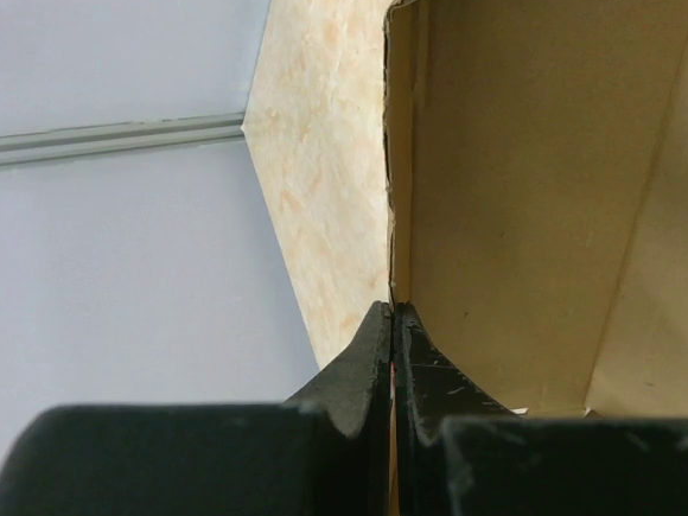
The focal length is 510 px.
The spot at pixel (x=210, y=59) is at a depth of 636 millimeters.
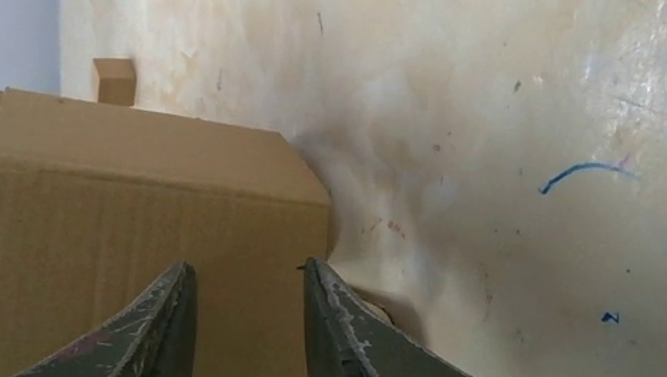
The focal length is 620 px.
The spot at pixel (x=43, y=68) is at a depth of 748 millimeters.
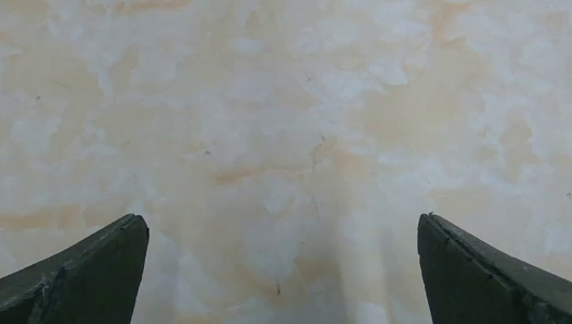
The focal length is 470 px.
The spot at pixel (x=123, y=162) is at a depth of 232 millimeters.
